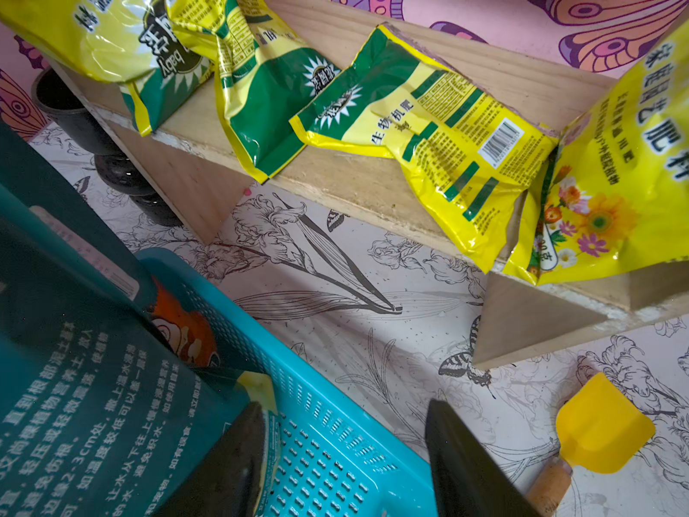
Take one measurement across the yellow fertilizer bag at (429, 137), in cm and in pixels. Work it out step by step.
Actual size ≈ 14.0 cm
Opposite edges: (340, 73), (515, 200)
Size in pixels = √((515 - 340)² + (200 - 73)²) = 216 px
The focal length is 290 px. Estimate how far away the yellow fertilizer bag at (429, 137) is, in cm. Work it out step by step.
Distance from the camera = focal length × actual size / size in pixels = 290 × 14.0 / 216 = 18.8 cm
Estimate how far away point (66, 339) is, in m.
0.115
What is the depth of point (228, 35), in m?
0.178
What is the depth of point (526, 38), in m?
0.372
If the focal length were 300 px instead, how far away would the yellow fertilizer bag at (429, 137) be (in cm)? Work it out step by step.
Distance from the camera = focal length × actual size / size in pixels = 300 × 14.0 / 216 = 19.4 cm
